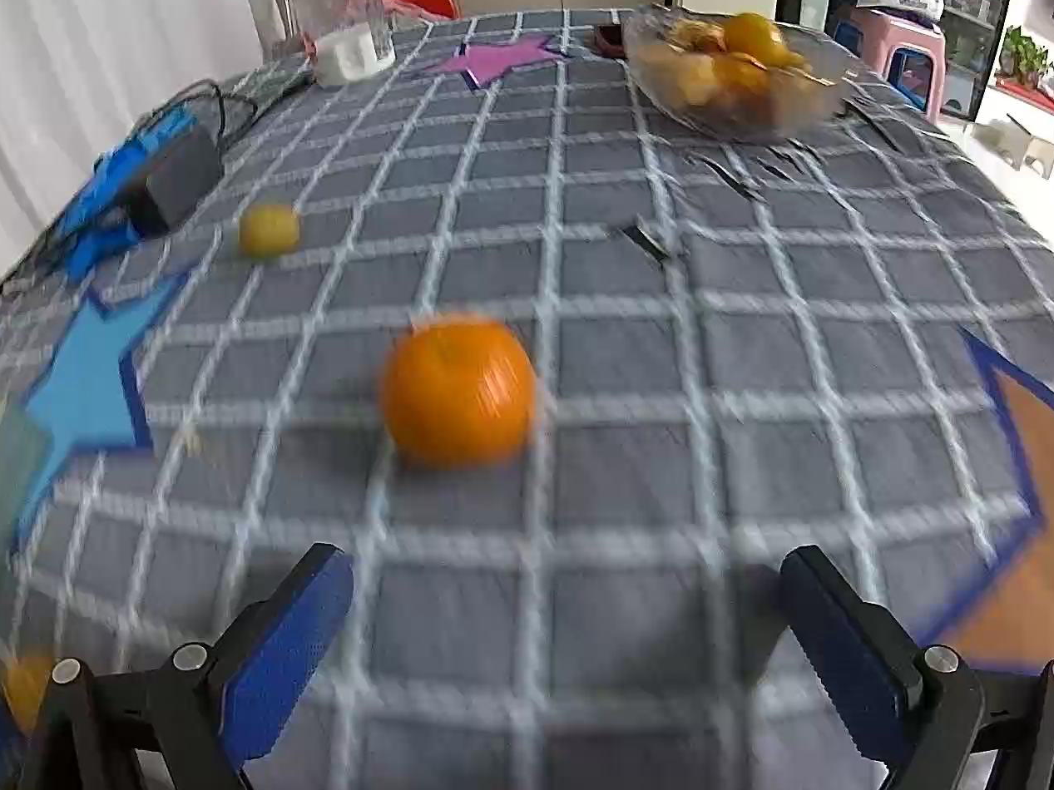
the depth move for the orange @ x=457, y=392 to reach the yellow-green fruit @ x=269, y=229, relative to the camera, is farther
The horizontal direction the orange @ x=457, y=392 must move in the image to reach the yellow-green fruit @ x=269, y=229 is left.
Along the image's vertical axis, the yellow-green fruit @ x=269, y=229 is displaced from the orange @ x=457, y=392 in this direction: up.
